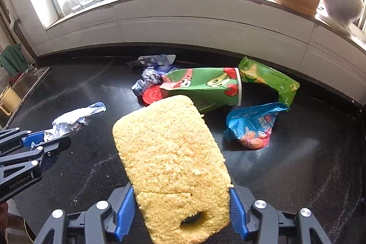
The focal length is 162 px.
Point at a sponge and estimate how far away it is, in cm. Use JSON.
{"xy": [170, 161], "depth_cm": 9.8}
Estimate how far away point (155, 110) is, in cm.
11.4
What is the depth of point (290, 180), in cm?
19.9
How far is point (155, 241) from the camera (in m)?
0.084
